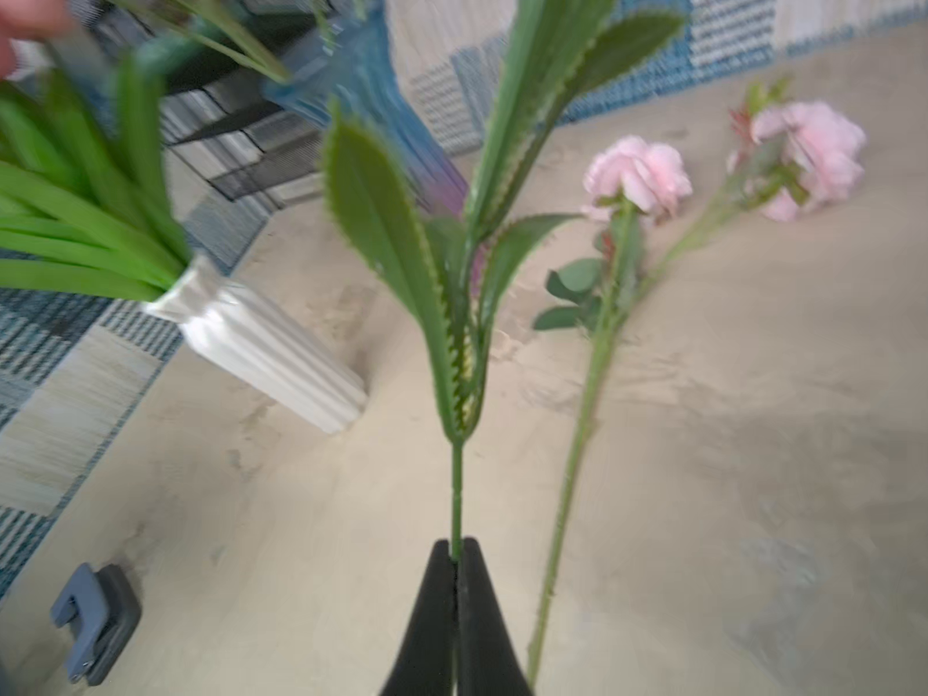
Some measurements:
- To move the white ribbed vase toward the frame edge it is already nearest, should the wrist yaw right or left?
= right
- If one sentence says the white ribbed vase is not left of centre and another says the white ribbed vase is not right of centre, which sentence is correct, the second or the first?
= the second
